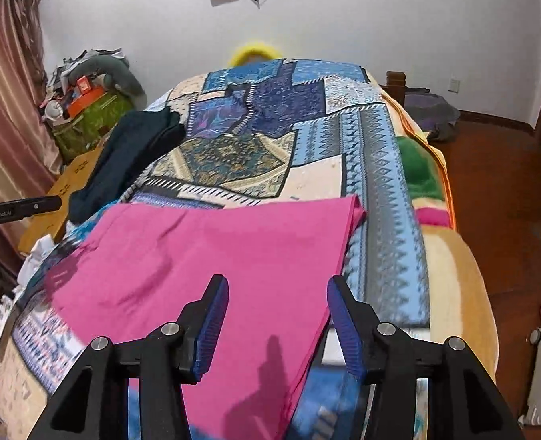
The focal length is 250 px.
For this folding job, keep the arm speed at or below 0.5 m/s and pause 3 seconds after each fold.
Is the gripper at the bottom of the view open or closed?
Open, with fingers apart

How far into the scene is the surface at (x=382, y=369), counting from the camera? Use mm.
57 mm.

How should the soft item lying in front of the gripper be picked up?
Pinch an edge and lift gently

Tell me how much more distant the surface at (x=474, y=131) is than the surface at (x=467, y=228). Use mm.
362 mm.

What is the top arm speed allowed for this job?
The arm may move at up to 0.5 m/s.

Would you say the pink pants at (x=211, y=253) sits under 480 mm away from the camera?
Yes.

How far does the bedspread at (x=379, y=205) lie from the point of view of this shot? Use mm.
271 mm.

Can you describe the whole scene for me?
A pink cloth item is spread out on a bed with a patchwork-patterned cover. Black gripper fingers reach in from the bottom, and part of another black device shows at the left edge. Behind the bed are a pale wall, a curtain, a pile of mixed items and a reddish-brown floor.

